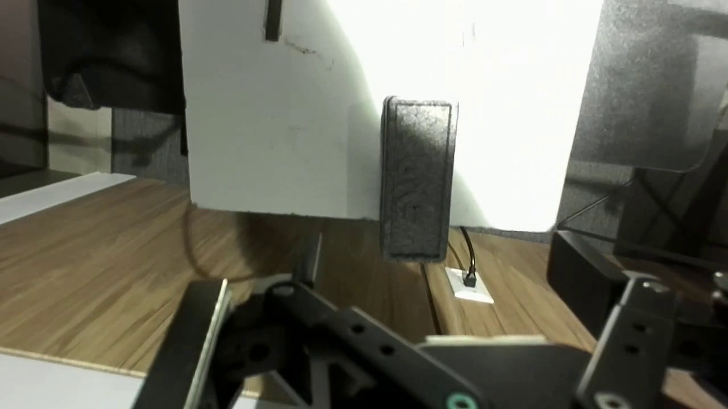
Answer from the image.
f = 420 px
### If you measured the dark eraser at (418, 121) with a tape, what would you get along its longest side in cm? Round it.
That's around 12 centimetres.

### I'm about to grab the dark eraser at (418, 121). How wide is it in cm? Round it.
It's about 5 centimetres across.

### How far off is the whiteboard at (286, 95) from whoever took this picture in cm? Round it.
Close to 32 centimetres.

